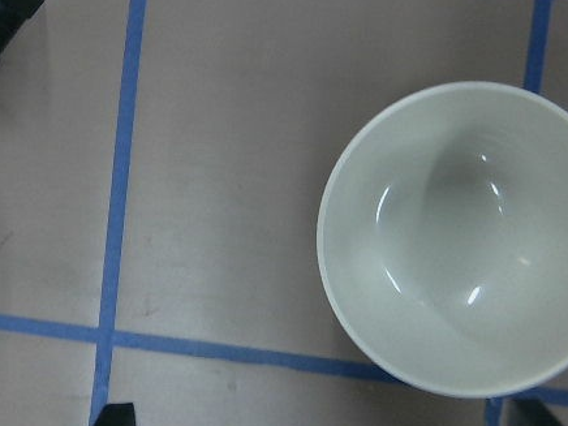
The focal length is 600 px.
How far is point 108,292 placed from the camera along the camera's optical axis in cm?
37.4

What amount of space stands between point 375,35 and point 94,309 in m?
0.239

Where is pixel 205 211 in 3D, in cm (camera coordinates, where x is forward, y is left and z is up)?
(36.8, 4.8, 0.1)

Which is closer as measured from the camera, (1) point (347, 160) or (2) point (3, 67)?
(1) point (347, 160)

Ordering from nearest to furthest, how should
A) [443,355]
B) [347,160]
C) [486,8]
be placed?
[347,160] → [443,355] → [486,8]

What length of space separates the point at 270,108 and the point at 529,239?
16.8 centimetres

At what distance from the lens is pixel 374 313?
33.4 centimetres

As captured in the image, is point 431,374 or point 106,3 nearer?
point 431,374

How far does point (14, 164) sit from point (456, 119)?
0.873ft

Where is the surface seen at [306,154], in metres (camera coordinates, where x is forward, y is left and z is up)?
(0.364, -0.014, 0.035)

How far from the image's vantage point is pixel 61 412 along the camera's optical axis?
380mm

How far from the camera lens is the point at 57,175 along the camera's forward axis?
37.0 centimetres

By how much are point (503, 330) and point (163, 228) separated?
0.667ft

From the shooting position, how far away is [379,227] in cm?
36.6

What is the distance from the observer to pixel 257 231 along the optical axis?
368mm

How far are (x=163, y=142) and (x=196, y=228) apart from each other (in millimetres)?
56

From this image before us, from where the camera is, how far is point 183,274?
0.371m

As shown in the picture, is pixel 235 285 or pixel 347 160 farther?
pixel 235 285

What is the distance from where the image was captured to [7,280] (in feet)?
1.232

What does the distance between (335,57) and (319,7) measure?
3.1 cm

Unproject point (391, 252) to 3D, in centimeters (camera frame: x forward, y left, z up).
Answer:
(36.6, -6.5, -2.3)

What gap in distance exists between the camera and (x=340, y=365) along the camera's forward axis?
1.224 feet

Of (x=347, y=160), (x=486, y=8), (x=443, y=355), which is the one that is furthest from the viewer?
(x=486, y=8)
